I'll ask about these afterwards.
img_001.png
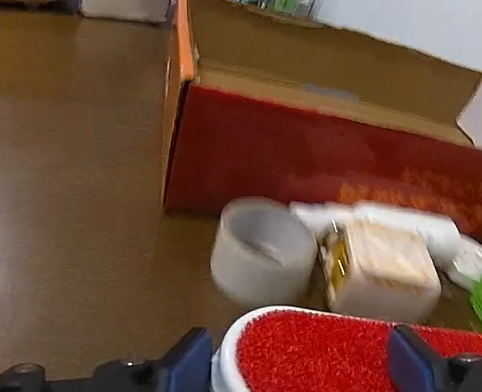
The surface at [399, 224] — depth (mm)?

That's 245 mm.

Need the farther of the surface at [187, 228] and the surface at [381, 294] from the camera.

The surface at [187, 228] is the farther one.

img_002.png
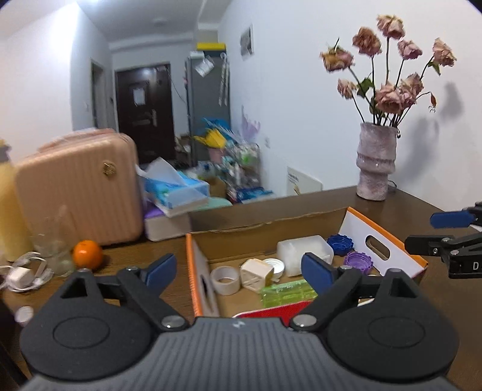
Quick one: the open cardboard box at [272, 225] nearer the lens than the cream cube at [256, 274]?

nope

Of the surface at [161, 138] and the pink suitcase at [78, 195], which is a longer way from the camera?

The surface at [161, 138] is further.

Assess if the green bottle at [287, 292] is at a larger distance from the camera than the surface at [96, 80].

nope

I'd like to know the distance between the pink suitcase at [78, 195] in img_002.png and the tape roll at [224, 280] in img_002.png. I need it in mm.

Estimated: 333 mm.

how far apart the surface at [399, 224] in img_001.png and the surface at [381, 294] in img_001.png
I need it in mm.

The distance is about 61 mm.

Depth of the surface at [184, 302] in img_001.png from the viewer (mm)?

The depth is 199 mm.

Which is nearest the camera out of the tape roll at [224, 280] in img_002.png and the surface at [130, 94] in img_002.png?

The tape roll at [224, 280] in img_002.png, by the look of it.

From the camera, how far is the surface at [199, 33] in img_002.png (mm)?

About 2883 mm from the camera.

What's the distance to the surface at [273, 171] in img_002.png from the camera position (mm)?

Estimated at 1907 mm.

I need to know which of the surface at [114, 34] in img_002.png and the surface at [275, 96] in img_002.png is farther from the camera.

That's the surface at [114, 34] in img_002.png.

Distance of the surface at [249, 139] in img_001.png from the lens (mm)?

232 mm from the camera.

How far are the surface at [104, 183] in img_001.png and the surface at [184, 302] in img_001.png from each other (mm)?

Best guess: 89 mm.

